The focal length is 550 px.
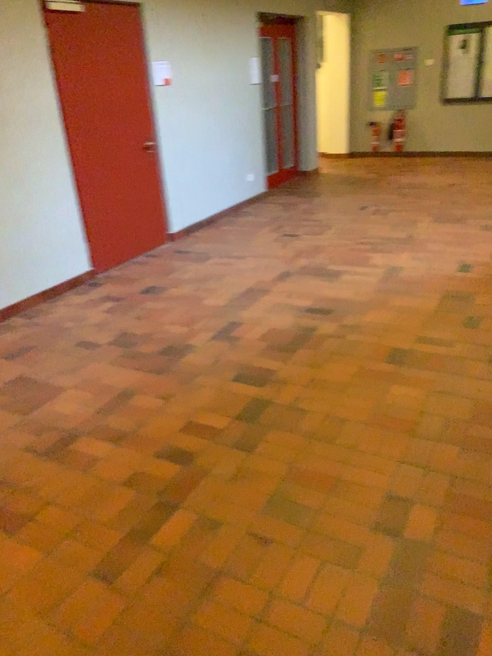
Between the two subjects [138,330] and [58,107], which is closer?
[138,330]

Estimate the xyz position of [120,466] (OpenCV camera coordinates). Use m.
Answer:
(-0.55, 0.65, 2.42)

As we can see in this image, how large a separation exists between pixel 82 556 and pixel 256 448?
857 millimetres

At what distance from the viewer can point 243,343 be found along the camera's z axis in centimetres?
343

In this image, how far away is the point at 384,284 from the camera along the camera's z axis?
418 centimetres

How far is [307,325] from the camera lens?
3.60 m

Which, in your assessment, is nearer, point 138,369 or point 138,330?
point 138,369

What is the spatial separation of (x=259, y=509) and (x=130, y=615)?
0.60 meters

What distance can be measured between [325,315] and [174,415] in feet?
4.68

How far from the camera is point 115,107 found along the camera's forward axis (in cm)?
481

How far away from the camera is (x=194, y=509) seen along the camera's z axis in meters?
2.14

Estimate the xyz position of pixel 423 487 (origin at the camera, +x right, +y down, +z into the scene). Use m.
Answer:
(0.71, 0.66, 2.17)

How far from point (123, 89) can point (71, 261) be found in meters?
1.60

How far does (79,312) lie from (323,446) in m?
2.35

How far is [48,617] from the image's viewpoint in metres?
1.75

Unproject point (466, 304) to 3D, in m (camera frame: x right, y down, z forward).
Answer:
(1.52, -0.11, 3.74)

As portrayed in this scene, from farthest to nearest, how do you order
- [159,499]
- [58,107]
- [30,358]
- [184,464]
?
[58,107] > [30,358] > [184,464] > [159,499]

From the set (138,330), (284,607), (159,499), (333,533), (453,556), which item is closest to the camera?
(284,607)

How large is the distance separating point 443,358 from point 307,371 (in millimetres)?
775

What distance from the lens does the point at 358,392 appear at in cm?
284

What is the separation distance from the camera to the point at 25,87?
4004 millimetres

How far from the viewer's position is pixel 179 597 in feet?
5.85

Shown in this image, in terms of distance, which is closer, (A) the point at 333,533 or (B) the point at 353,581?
(B) the point at 353,581
